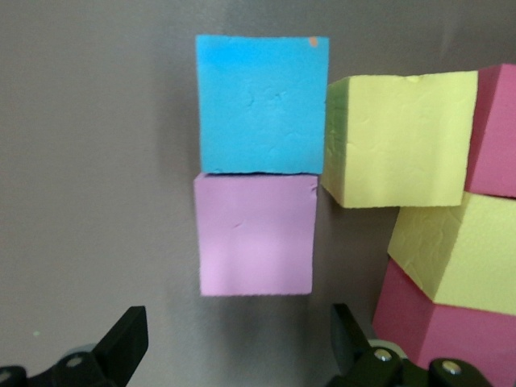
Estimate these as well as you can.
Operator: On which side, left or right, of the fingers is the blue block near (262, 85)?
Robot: Right, judging by the image.
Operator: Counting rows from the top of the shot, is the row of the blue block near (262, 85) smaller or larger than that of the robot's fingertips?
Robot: The row number is smaller for the blue block near (262, 85).
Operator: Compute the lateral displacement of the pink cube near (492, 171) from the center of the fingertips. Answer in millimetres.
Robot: About 119 mm to the right, I think.
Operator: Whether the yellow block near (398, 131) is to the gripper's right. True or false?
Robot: true
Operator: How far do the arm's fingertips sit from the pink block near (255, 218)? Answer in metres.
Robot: roughly 0.053 m
